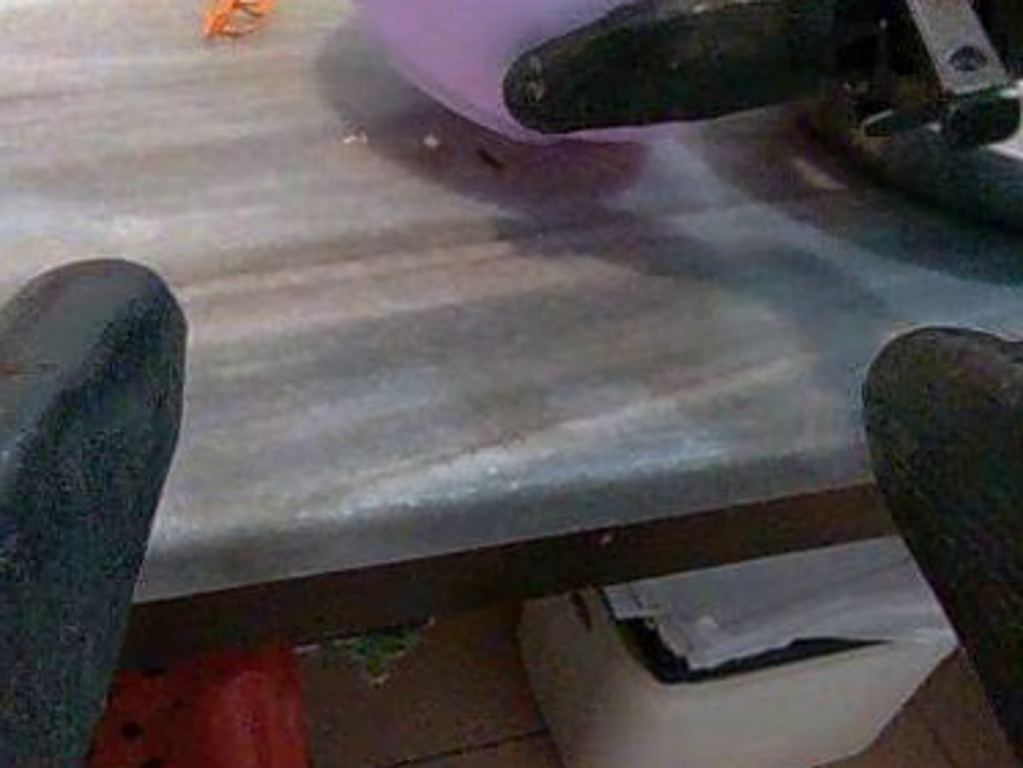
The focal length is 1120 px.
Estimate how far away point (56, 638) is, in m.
0.071
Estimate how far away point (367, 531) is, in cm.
18.4
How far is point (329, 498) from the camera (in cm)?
18.0
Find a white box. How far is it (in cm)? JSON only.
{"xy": [646, 742], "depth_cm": 78.9}
